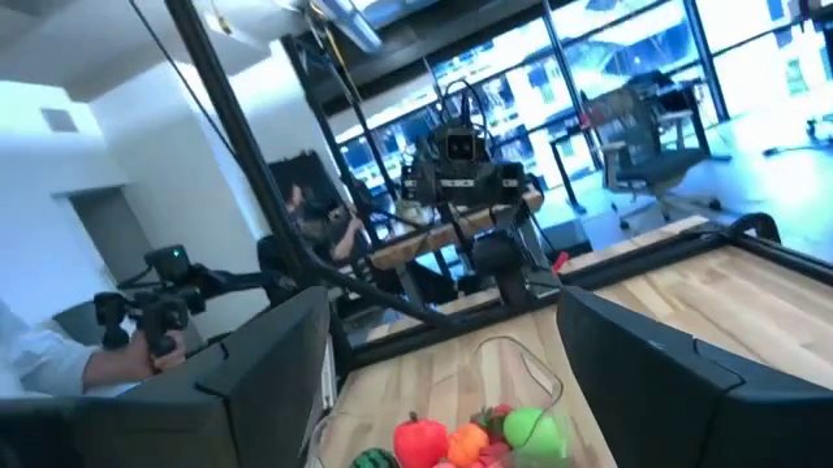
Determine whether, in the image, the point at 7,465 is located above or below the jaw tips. In the image, the point at 7,465 is below the jaw tips.
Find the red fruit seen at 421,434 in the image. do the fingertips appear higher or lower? The fingertips are higher in the image.
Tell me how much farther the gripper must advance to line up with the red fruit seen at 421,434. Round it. Along where the gripper points, the separation between its tips and the red fruit seen at 421,434 is 24cm.
